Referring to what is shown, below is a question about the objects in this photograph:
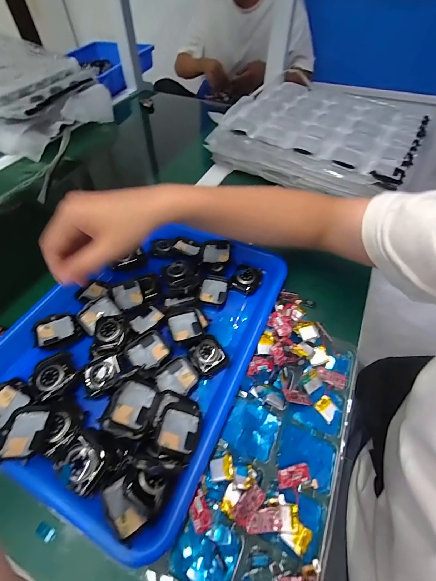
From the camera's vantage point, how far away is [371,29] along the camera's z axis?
58.9 centimetres

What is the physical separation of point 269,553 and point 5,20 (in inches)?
74.72

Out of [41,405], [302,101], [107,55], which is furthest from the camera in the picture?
[107,55]

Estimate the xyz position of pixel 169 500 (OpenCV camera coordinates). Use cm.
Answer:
(-3.8, 16.1, 22.1)

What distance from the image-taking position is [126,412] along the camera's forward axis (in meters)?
0.257

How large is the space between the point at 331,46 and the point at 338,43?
0.021 meters

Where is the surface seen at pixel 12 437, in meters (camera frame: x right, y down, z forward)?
(-0.174, 0.124, 0.236)

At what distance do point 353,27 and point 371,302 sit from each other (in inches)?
23.69

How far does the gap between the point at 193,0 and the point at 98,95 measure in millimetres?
516

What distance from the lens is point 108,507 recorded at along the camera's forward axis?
0.212 metres

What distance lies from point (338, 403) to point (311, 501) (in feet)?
0.301

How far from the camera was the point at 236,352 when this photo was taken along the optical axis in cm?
31.5

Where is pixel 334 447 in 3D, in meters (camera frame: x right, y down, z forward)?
(0.109, 0.147, 0.274)

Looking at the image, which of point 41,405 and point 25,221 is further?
point 25,221

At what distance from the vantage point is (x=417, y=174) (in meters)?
1.010

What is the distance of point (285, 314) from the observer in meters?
0.338

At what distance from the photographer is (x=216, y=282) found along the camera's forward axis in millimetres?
364

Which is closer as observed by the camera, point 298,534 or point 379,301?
point 298,534

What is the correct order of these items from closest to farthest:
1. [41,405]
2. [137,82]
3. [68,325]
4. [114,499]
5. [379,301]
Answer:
1. [114,499]
2. [41,405]
3. [68,325]
4. [379,301]
5. [137,82]

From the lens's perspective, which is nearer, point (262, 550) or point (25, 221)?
point (262, 550)

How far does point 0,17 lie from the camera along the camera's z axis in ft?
3.668

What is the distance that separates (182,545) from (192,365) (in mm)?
142

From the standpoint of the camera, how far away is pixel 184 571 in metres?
0.222
